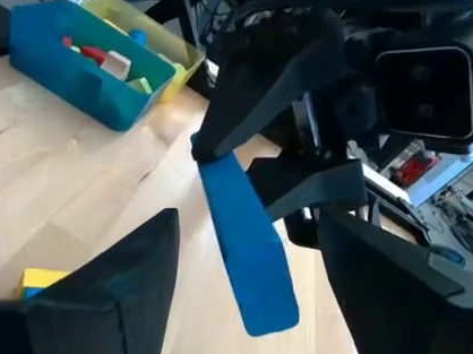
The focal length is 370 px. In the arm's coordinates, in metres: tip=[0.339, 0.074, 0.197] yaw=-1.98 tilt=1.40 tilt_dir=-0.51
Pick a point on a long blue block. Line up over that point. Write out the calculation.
Long blue block: at (251, 245)
Where the gripper would land: (244, 227)
Gap right in the image ≈ -0.004 m
Gap up in the image ≈ -0.017 m
Image right, in the arm's axes = (cos(yaw), sin(yaw)) = (cos(-1.98), sin(-1.98)) = (-0.398, -0.917)
Image up, in the arm's axes = (-sin(yaw), cos(yaw)) = (0.917, -0.398)
Move = gap right * image right + gap up * image up = -0.004 * (-0.398, -0.917) + (-0.017) * (0.917, -0.398) = (-0.014, 0.010) m
New position = tip + move = (0.339, 0.074) + (-0.014, 0.010) = (0.325, 0.084) m
Distance to move = sqrt((-0.014)^2 + 0.010^2) = 0.017 m
Lined up already (within 0.02 m)? 0.017 < 0.02, so yes
